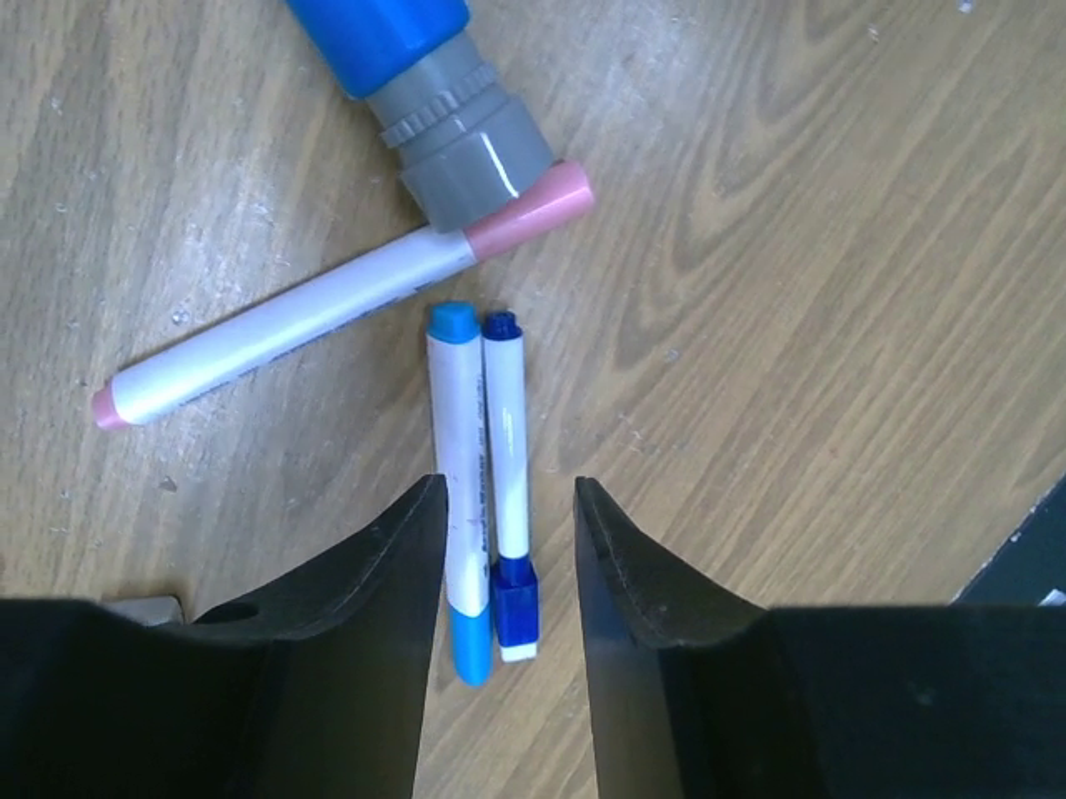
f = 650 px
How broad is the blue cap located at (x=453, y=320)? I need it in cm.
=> 1.1 cm
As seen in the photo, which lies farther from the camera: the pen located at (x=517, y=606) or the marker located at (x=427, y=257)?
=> The pen
